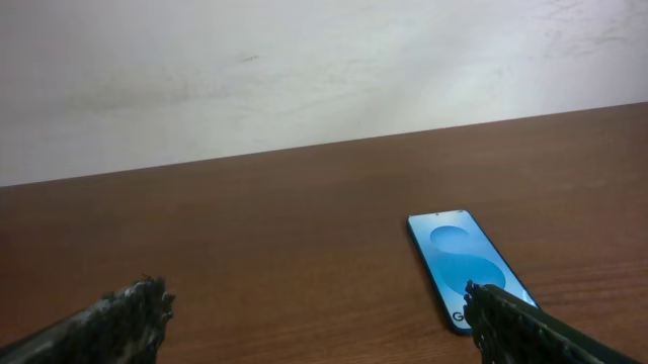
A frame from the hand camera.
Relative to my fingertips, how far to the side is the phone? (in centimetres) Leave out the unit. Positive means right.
+14.0

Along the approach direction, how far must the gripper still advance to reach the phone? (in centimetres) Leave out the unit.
19.3

